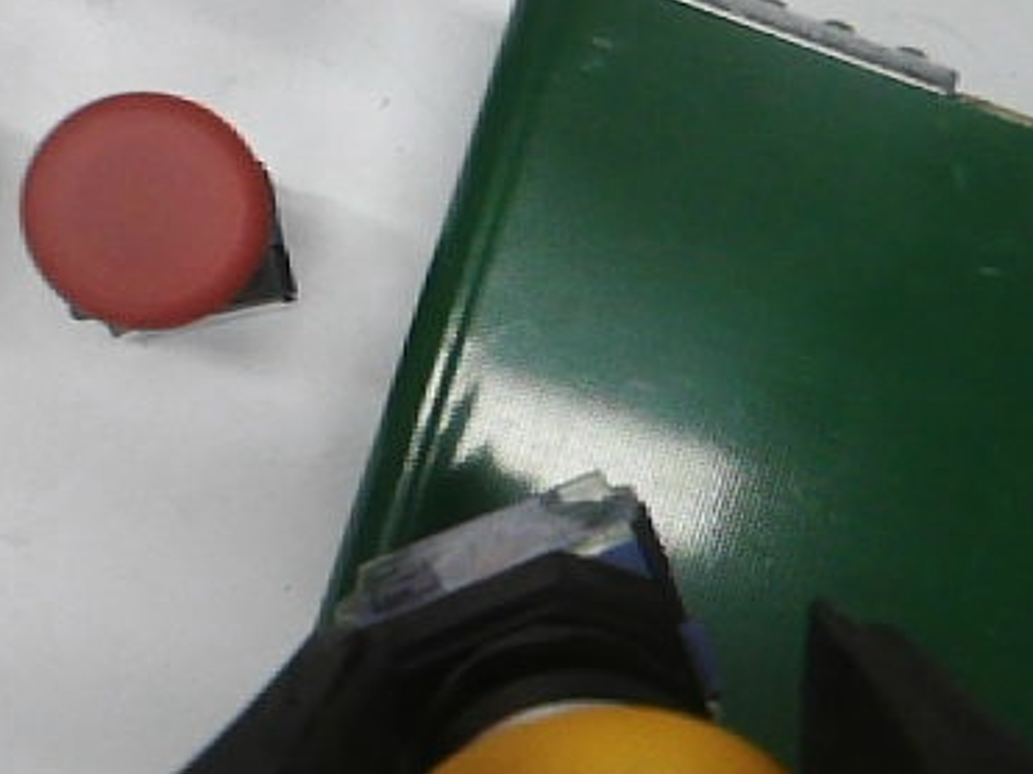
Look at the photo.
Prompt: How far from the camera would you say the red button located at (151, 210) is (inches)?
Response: 8.7

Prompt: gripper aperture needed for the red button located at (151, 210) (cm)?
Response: 3.8

